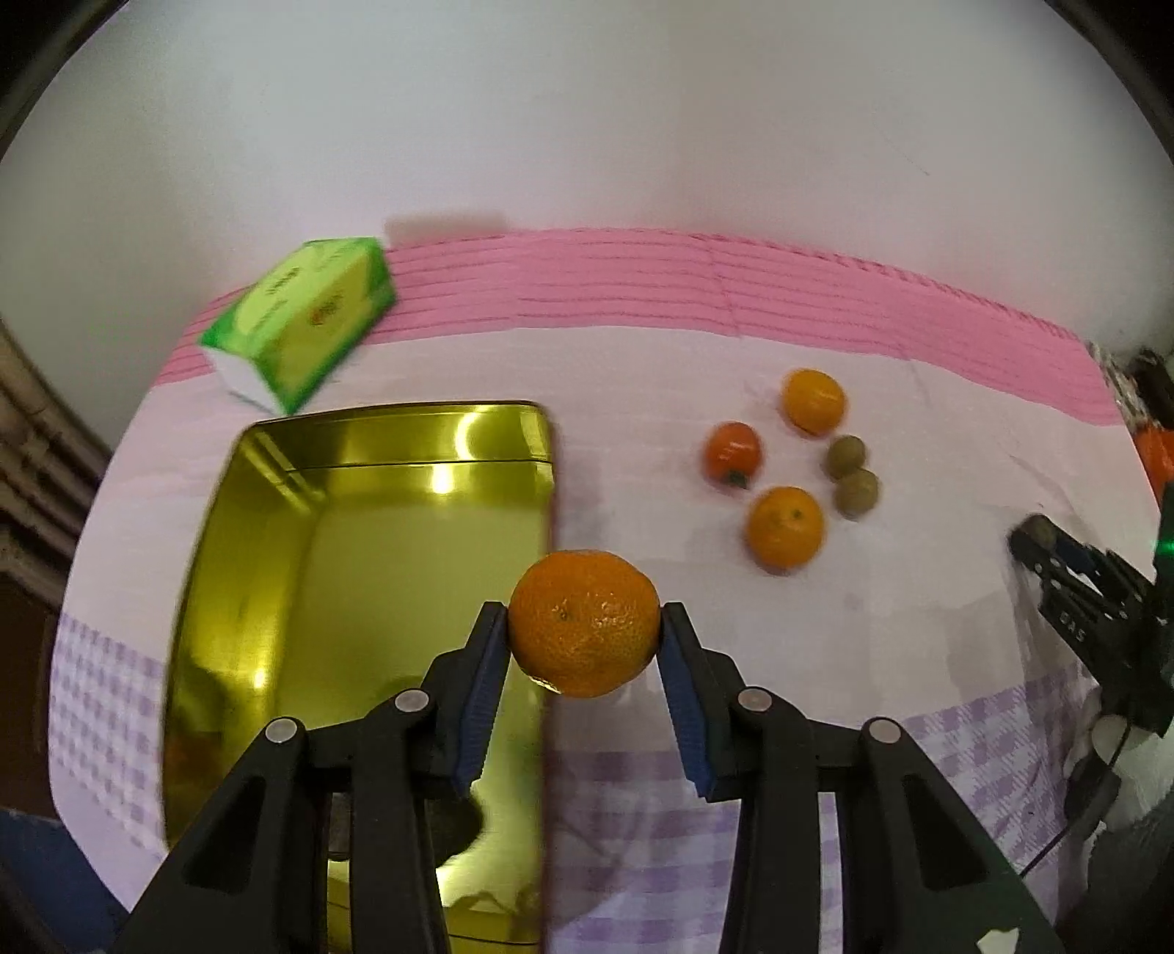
- How wide does the tangerine measure? A rough figure will do.
- I'd put it at 4 cm.
- depth of the gold tin tray
A rough figure will do.
- It's roughly 21 cm from the lens.
- Report the depth value at the red tomato. A rough figure will do.
- 21 cm or so.
- What is the distance between the camera and the tangerine? A rough figure will do.
- Depth: 11 cm.
- what depth is the green tissue pack at
A rough figure will do.
- 24 cm or so.
